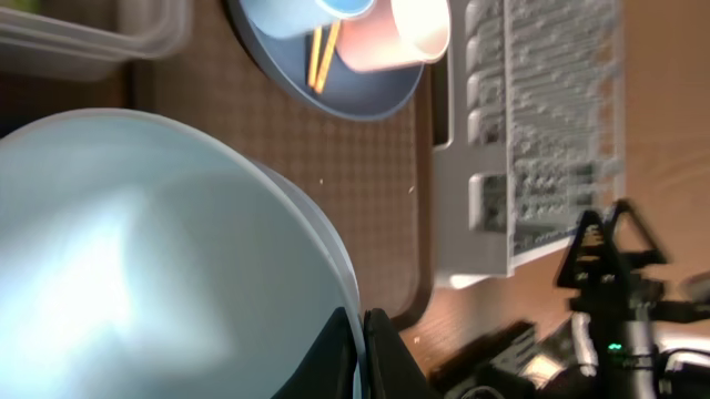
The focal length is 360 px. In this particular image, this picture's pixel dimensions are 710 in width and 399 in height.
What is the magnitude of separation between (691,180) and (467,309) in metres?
0.614

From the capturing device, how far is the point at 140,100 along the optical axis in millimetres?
227

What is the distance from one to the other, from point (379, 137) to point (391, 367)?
329 mm

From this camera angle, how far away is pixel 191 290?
5.48 inches

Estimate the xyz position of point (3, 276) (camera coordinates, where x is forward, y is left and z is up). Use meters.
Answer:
(0.113, 0.112, -0.024)

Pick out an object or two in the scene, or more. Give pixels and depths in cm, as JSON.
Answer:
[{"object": "bowl", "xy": [155, 255], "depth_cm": 13.5}]

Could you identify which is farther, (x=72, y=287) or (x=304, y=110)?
(x=304, y=110)

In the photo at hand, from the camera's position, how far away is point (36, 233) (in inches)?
4.55

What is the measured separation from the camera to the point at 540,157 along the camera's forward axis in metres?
0.623

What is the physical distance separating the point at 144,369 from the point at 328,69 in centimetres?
26.6

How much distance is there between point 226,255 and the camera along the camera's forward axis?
13.5 centimetres

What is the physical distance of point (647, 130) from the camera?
78.3cm

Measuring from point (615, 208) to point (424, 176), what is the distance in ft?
0.708

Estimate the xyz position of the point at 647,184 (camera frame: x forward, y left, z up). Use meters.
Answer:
(0.786, -0.638, 0.035)

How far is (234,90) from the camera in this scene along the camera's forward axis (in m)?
0.270

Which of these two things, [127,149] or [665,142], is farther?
[665,142]

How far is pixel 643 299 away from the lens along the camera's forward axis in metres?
0.325

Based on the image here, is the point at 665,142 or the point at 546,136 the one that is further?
the point at 665,142
